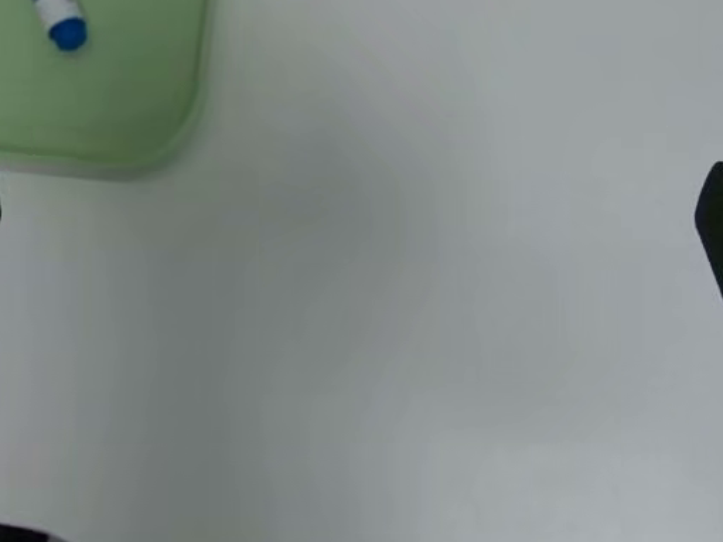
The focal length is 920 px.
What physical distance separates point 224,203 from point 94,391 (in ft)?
0.29

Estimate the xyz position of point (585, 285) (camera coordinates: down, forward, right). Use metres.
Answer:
(0.005, 0.347, 0.080)

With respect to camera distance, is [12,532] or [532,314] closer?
[532,314]

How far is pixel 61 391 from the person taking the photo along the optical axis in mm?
354

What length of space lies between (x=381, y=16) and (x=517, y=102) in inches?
2.46

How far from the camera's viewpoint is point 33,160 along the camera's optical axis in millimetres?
357

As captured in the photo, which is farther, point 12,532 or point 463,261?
point 12,532

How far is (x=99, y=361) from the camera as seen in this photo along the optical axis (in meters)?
0.35

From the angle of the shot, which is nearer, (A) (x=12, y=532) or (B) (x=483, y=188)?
(B) (x=483, y=188)

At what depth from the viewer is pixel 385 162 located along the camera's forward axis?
35.4cm

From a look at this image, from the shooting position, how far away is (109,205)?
35.9 cm

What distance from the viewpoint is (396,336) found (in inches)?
13.75

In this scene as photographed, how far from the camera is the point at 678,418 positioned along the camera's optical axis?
0.34 metres

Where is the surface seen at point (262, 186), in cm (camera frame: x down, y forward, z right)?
(-3.3, 35.6, -4.0)

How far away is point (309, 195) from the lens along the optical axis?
1.164 feet

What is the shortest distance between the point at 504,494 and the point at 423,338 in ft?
0.21

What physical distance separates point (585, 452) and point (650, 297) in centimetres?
6.1

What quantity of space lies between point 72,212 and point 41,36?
0.07 m

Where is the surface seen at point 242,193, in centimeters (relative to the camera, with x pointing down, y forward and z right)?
(-3.1, 35.6, -4.7)

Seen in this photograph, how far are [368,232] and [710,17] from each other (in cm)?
15.0

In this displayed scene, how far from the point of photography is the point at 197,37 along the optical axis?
36.0 centimetres
